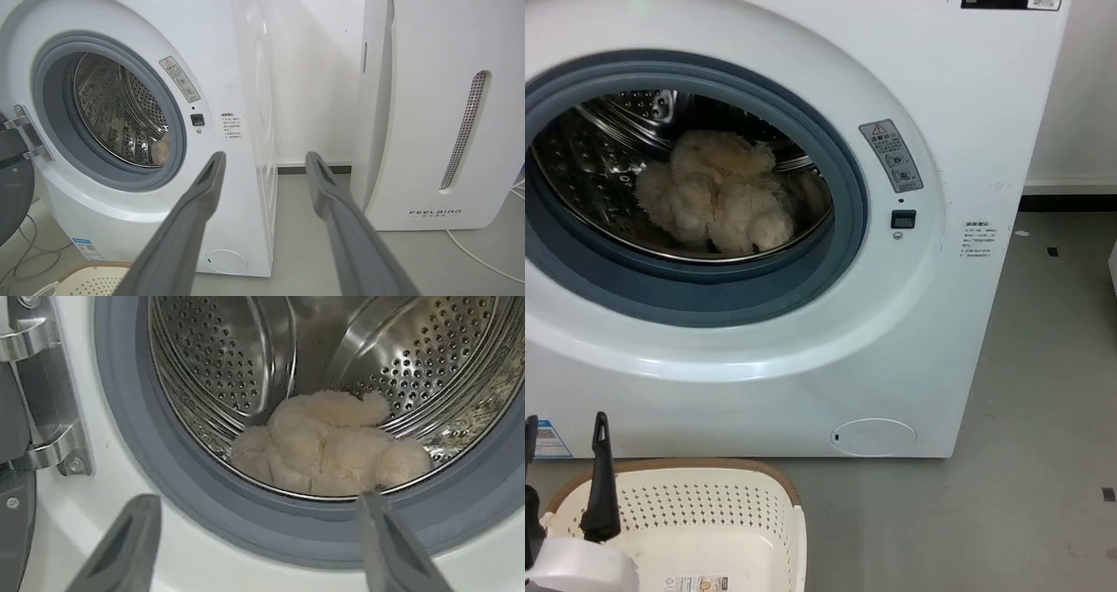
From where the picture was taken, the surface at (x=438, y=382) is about 27.7 inches away.
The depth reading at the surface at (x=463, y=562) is 15.4 inches.
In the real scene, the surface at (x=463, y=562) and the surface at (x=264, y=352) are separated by 14.9 inches, point to point.
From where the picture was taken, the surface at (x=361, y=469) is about 21.1 inches away.
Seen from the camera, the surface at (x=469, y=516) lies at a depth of 14.5 inches.
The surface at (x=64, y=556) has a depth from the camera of 15.6 inches.
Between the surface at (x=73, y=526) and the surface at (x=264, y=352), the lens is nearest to the surface at (x=73, y=526).
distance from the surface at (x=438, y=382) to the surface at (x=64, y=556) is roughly 21.4 inches
